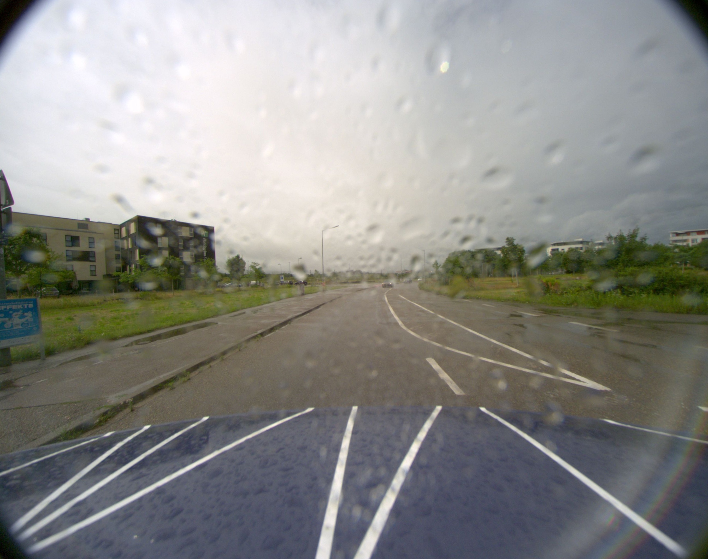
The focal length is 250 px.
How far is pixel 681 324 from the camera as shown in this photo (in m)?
8.59

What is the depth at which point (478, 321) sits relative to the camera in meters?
9.93

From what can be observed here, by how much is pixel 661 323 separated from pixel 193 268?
2862 inches

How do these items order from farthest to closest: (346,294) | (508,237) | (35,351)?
(508,237)
(346,294)
(35,351)

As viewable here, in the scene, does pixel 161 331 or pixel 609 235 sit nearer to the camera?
pixel 161 331

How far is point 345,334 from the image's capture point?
753 cm

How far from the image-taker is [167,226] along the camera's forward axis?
56381 mm

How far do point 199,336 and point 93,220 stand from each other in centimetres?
7403

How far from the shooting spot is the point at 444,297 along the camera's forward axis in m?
22.0

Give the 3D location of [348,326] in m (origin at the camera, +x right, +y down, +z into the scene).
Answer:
(-0.23, 1.59, 8.90)

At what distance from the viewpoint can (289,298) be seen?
20.9m

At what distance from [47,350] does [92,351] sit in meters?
0.84

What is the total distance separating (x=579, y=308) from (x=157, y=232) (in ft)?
231

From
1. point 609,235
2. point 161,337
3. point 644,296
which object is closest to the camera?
point 161,337

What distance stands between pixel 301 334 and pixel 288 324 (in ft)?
6.28

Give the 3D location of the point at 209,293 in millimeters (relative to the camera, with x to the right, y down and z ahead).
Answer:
(-18609, 1451, 31824)

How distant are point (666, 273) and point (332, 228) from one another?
29.4 metres

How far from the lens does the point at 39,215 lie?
1952 inches

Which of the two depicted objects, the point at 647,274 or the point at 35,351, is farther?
the point at 647,274

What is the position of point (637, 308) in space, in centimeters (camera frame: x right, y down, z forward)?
(1291, 121, 1138)

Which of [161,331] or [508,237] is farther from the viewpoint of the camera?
[508,237]

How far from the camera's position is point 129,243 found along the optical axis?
5605 cm

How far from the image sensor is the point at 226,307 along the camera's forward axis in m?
15.0
